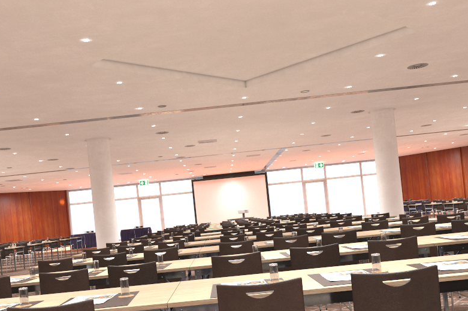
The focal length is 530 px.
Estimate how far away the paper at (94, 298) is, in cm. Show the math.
Edge pixels: (61, 304), (116, 293)
Physical span ≈ 35.9 cm
Apparent span = √((116 − 61)² + (304 − 293)²) = 56 px
Distance = focal length × physical span ÷ apparent span = 530 × 35.9 ÷ 56 = 339.8 cm
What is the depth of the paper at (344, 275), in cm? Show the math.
Edge pixels: (321, 275), (368, 272)
Physical span ≈ 29.4 cm
Apparent span = √((368 − 321)² + (275 − 272)²) = 47 px
Distance = focal length × physical span ÷ apparent span = 530 × 29.4 ÷ 47 = 331.5 cm
